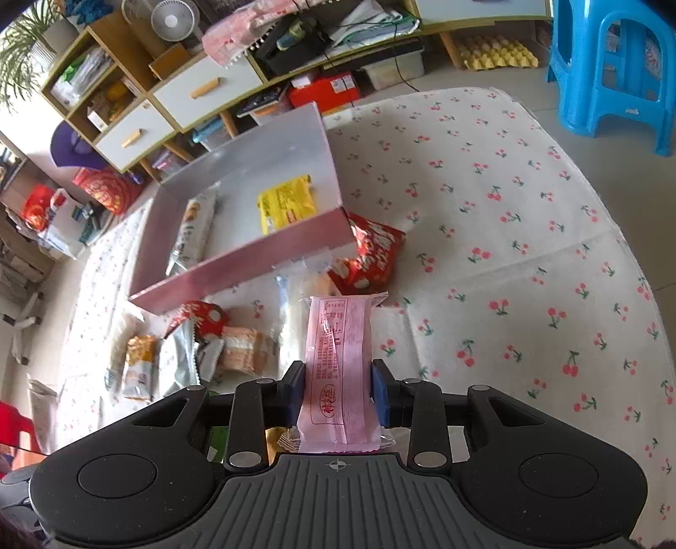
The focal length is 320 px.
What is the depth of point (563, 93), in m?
0.560
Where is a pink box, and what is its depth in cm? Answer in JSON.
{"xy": [290, 147], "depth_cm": 37.9}
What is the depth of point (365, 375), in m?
0.123
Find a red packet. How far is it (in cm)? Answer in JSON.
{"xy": [367, 273], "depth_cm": 22.6}
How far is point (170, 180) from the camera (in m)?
0.389
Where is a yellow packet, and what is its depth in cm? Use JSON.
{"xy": [287, 202], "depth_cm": 29.3}
